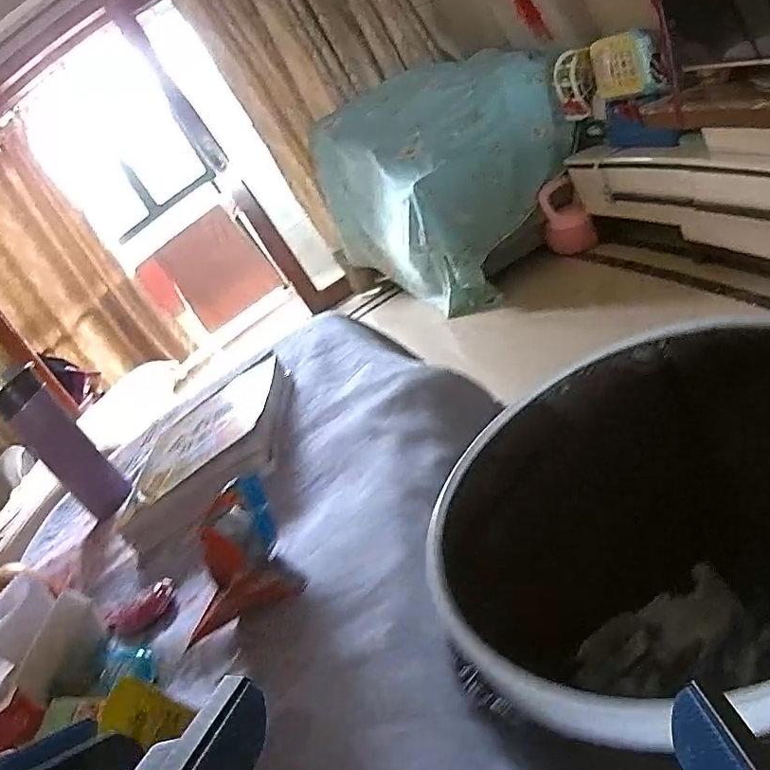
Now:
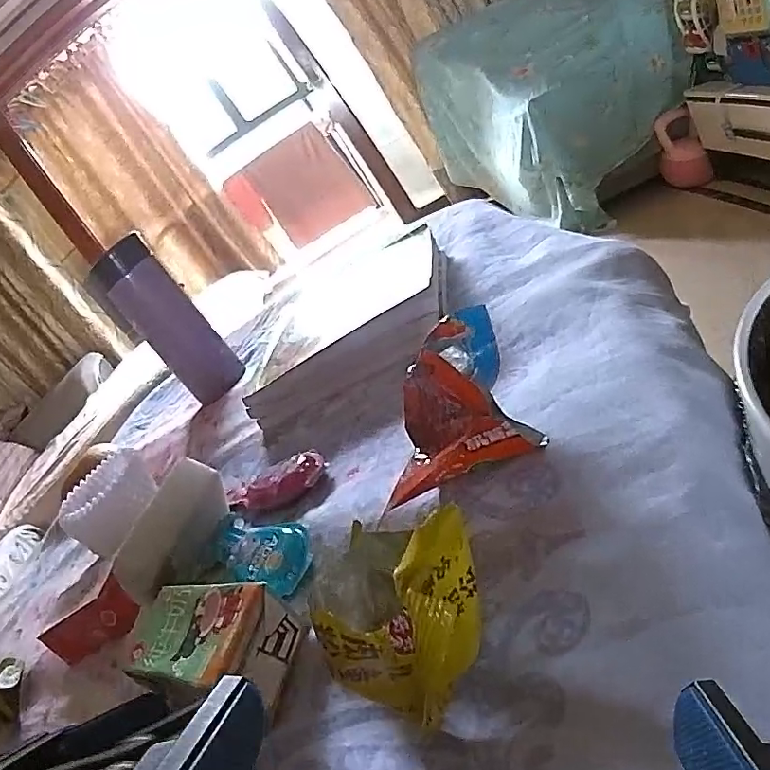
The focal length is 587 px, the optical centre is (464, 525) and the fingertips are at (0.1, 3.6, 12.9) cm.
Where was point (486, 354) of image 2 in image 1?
[259, 517]
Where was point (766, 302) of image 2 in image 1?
[490, 446]
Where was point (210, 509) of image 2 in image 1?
[89, 633]
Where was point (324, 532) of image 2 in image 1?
[166, 655]
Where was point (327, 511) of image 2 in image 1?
[171, 635]
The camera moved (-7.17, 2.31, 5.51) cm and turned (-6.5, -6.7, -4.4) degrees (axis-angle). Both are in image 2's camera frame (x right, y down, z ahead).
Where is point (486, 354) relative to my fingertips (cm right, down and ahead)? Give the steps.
In image 1: (259, 517)
Lens distortion: too large to triangulate
Estimated depth ≈ 21.4 cm
Right of the camera ≈ 0.8 cm
Down from the camera ≈ -6.4 cm
From the fingertips = (right, down, depth) - fingertips = (0.8, -6.4, 21.4) - (0.1, 3.6, 12.9) = (0.7, -10.0, 8.5) cm
Between the fingers? no
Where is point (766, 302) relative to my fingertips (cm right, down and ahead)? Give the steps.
In image 1: (490, 446)
Lens distortion: too large to triangulate
Estimated depth ≈ 18.8 cm
Right of the camera ≈ 11.4 cm
Down from the camera ≈ -8.4 cm
From the fingertips = (right, down, depth) - fingertips = (11.4, -8.4, 18.8) - (0.1, 3.6, 12.9) = (11.3, -12.0, 5.9) cm
Between the fingers? no
